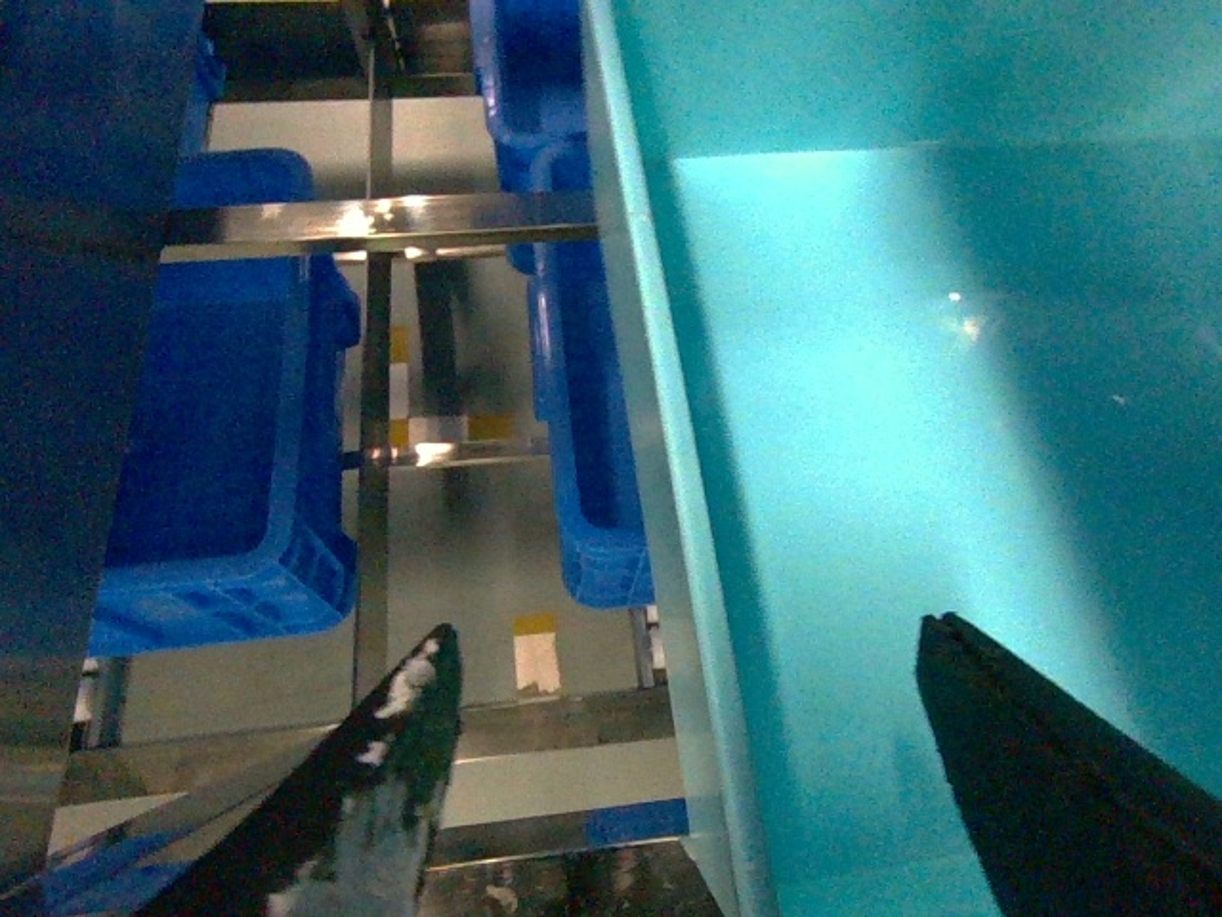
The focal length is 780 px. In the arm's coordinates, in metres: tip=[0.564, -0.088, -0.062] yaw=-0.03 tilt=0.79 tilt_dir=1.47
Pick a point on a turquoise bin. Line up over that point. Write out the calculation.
Turquoise bin: at (913, 234)
Spot straight below the gripper: (692, 650)
Error right in the image ≈ 0.091 m
Error up in the image ≈ 0.130 m
Image right, in the arm's axes = (cos(yaw), sin(yaw)) = (cos(-0.03), sin(-0.03)) = (1.000, -0.030)
Image up, in the arm's axes = (-sin(yaw), cos(yaw)) = (0.030, 1.000)
Move = error right · image right + error up · image up = 0.091 · (1.000, -0.030) + 0.130 · (0.030, 1.000) = (0.095, 0.127) m
Target = tip + move = (0.564, -0.088) + (0.095, 0.127) = (0.659, 0.039) m
Length of the move = √(0.095² + 0.127²) = 0.159 m
Already lined up (within 0.02 m)? 0.159 ≥ 0.02, so no
